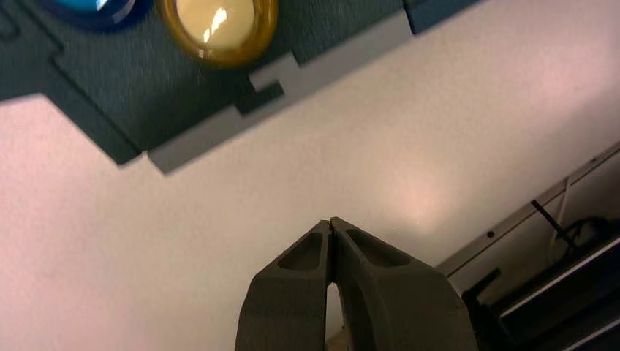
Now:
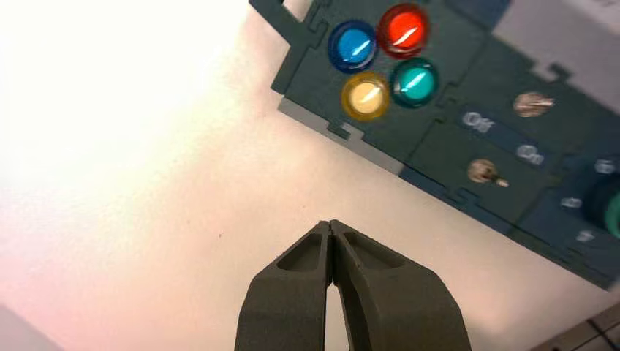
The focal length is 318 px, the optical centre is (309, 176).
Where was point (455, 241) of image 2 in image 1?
[361, 114]
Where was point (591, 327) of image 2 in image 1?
[532, 205]
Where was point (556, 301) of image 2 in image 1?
[502, 183]
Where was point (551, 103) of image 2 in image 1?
out of view
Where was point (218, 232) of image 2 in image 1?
out of view
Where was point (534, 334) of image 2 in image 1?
[472, 227]
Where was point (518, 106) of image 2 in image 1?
out of view
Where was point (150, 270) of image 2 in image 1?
out of view
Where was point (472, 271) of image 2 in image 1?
[390, 158]
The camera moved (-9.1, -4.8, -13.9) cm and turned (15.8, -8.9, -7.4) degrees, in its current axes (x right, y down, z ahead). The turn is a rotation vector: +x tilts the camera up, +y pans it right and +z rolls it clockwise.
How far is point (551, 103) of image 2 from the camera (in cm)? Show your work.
Same point in image 1: out of view, so can't triangulate
Estimated depth ≈ 21.9 cm
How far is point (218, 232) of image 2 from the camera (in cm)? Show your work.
Same point in image 1: out of view, so can't triangulate
Estimated depth ≈ 35.4 cm
